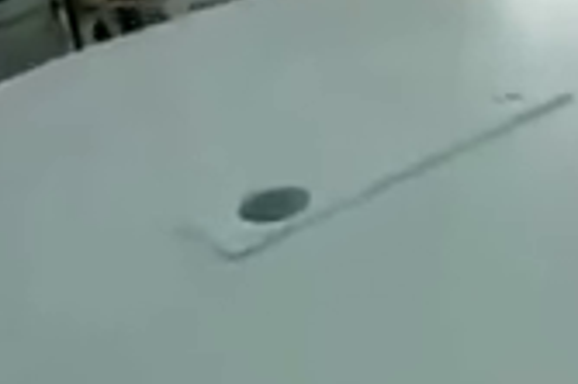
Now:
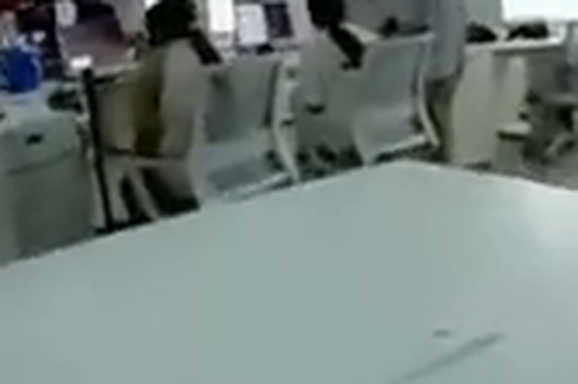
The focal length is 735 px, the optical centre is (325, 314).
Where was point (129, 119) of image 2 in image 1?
out of view
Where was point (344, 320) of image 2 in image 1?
[385, 91]
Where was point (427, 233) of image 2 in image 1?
[457, 14]
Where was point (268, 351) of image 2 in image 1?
[301, 126]
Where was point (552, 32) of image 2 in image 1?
out of view
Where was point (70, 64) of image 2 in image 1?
out of view
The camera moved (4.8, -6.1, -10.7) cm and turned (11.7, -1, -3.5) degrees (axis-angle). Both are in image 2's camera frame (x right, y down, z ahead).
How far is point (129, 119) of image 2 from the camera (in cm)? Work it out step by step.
Same point in image 1: out of view, so can't triangulate
Depth: about 269.8 cm
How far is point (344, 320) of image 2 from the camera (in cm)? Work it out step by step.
Same point in image 1: (385, 91)
Lens distortion: too large to triangulate
Depth: about 69.7 cm
